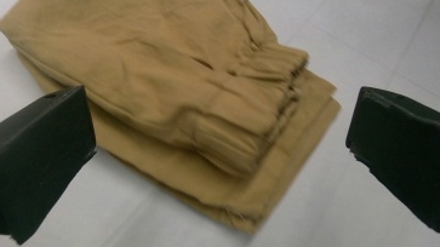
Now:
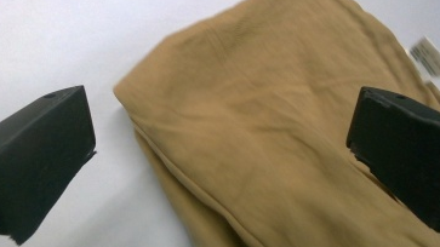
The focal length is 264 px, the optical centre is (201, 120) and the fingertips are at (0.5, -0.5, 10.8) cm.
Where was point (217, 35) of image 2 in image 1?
out of view
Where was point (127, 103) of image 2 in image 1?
[5, 30]
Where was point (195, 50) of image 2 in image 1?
out of view
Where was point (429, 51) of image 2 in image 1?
out of view
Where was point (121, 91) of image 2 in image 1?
[0, 23]
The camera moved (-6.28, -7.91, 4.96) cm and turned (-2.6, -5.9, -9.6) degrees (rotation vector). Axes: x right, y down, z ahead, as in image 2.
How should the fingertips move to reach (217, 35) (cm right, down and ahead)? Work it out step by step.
Same point in image 1: out of view, so can't triangulate
Estimated depth ≈ 18.1 cm
Right of the camera = (x - centre x) * depth / focal length = (217 - 201) * 18.1 / 264 = 1.1 cm
Down from the camera = (y - centre y) * depth / focal length = (35 - 120) * 18.1 / 264 = -5.8 cm
Offset = (right, down, depth) - fingertips = (1.1, -5.8, 18.1) - (0.5, -0.5, 10.8) = (0.6, -5.3, 7.3) cm
Between the fingers? no
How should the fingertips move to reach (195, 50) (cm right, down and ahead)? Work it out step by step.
Same point in image 1: out of view, so can't triangulate
Estimated depth ≈ 17.5 cm
Right of the camera = (x - centre x) * depth / focal length = (195 - 201) * 17.5 / 264 = -0.4 cm
Down from the camera = (y - centre y) * depth / focal length = (50 - 120) * 17.5 / 264 = -4.6 cm
Offset = (right, down, depth) - fingertips = (-0.4, -4.6, 17.5) - (0.5, -0.5, 10.8) = (-0.9, -4.1, 6.7) cm
Between the fingers? no
